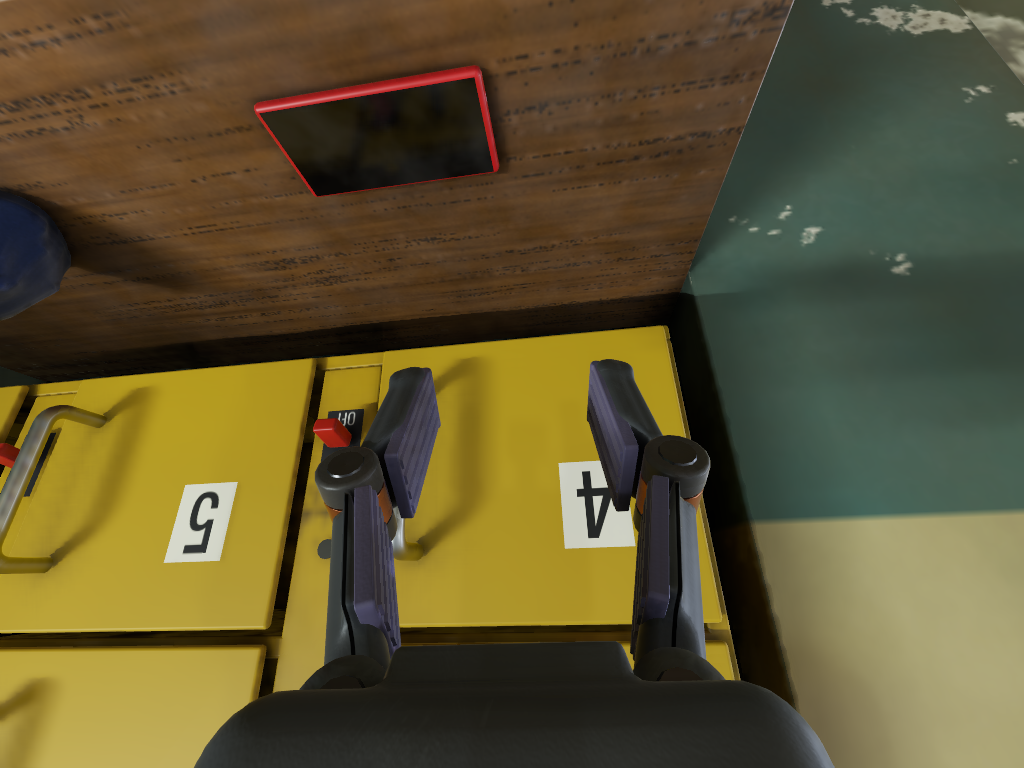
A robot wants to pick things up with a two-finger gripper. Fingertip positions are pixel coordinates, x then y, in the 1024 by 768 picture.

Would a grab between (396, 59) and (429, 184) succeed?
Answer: Yes

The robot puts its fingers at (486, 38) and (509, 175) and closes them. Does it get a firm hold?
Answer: No

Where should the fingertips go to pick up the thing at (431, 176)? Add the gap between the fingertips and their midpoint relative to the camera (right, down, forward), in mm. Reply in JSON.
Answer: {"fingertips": [[354, 61], [410, 189]], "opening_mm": 90, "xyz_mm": [-84, -167, 280]}

